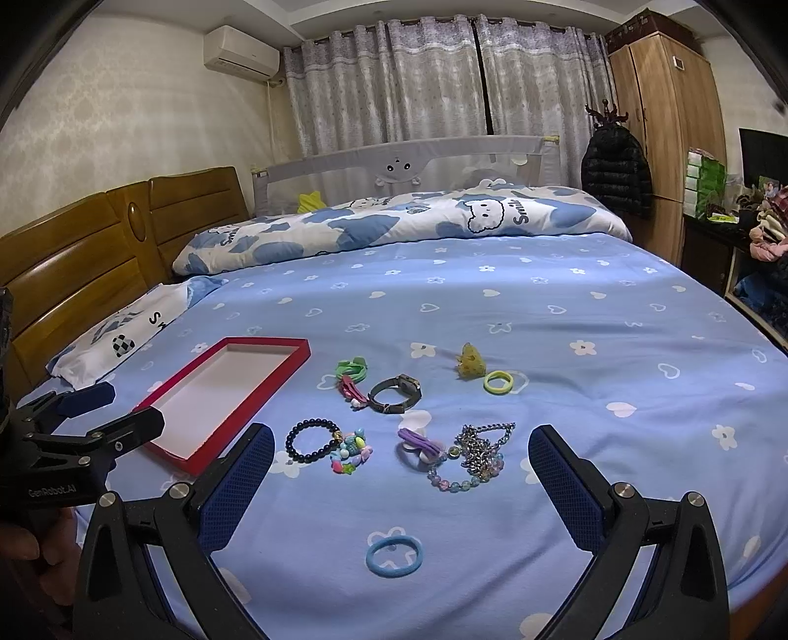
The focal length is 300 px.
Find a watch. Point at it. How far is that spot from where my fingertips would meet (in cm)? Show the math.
Where the fingertips would meet: pixel (402, 419), depth ≈ 12.9 cm
Watch: pixel (409, 385), depth ≈ 37.2 cm
Ahead = object depth - fingertip depth = 37.2 - 12.9 = 24.3 cm
Right of the fingertips ≈ 1.0 cm
Down from the fingertips ≈ 2.5 cm
Straight-line distance = √(ahead² + right² + down²) = √(24.3² + 1.0² + 2.5²) = 24.4 cm
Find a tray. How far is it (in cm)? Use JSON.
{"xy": [209, 400], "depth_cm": 39.3}
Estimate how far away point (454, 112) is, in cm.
183.5
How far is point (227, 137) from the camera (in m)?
1.491
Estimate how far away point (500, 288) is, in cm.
63.3
